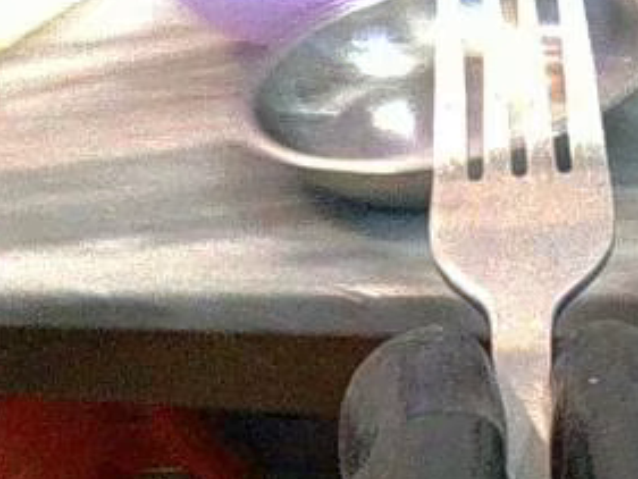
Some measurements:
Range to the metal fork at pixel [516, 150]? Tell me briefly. I'd say 128 millimeters.
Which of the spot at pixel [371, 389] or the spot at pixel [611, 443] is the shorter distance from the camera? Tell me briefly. That would be the spot at pixel [611, 443].
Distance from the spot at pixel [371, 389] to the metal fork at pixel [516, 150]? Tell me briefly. Just about 53 millimeters.
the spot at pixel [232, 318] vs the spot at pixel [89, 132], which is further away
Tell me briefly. The spot at pixel [89, 132] is the farther one.
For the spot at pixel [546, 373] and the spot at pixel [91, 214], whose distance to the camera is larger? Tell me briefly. The spot at pixel [91, 214] is the more distant one.
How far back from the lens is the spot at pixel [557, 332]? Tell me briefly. Around 104 millimeters.
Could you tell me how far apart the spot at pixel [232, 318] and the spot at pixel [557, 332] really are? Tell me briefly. 169 millimeters
